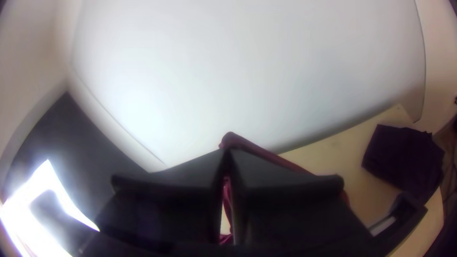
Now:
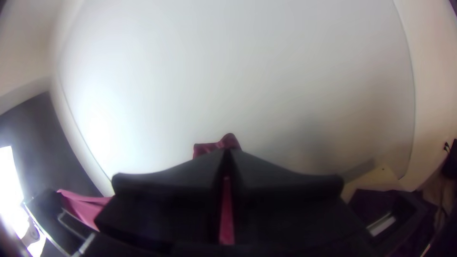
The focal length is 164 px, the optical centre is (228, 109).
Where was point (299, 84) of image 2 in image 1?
[321, 31]
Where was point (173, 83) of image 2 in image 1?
[205, 44]
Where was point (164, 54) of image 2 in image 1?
[191, 19]
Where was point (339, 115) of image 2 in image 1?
[358, 57]
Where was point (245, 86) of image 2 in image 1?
[274, 37]
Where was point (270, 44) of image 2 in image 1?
out of view
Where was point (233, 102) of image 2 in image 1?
[266, 52]
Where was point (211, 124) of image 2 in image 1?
[248, 74]
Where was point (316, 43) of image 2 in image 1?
out of view
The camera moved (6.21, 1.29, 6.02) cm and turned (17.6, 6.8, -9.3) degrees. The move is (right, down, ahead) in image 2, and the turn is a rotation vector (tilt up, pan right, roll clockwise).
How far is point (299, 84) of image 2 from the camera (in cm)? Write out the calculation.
Same point in image 1: (321, 31)
Lens distortion: too large to triangulate
Depth ≈ 43.4 cm
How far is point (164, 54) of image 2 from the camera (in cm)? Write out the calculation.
Same point in image 1: (191, 19)
Lens distortion: too large to triangulate
Depth ≈ 50.1 cm
